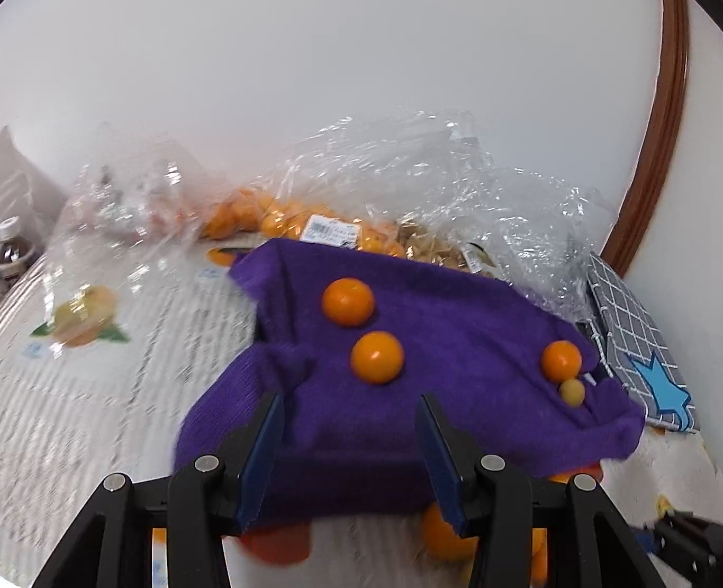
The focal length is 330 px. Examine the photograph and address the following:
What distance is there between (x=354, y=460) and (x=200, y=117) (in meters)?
0.431

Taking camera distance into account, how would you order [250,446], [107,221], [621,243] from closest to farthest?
[250,446], [107,221], [621,243]

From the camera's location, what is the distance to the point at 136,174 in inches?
9.46

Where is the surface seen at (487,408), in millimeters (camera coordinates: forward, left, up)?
(220, -95, -84)

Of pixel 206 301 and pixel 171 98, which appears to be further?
pixel 171 98

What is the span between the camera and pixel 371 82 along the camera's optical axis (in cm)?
37.2

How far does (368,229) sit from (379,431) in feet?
0.777

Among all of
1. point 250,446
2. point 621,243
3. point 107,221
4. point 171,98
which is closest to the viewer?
point 250,446

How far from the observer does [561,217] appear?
306mm

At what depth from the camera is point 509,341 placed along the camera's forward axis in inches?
12.12

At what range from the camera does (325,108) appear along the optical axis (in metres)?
0.381

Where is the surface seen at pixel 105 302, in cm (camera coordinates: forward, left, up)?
(19.5, 19.8, -0.3)

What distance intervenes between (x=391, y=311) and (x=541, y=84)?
0.468 meters

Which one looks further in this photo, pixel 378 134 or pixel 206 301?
pixel 378 134

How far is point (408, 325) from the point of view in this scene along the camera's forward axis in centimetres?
28.3

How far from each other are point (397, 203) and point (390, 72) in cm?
18.9

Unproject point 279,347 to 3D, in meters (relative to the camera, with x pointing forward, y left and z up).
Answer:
(0.186, 0.048, -0.031)

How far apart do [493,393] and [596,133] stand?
0.572m

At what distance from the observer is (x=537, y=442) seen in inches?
6.24

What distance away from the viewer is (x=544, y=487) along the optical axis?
65 mm

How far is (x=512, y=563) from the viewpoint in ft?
0.136

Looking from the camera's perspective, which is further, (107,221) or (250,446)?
(107,221)

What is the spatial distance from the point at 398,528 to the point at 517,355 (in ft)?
0.687
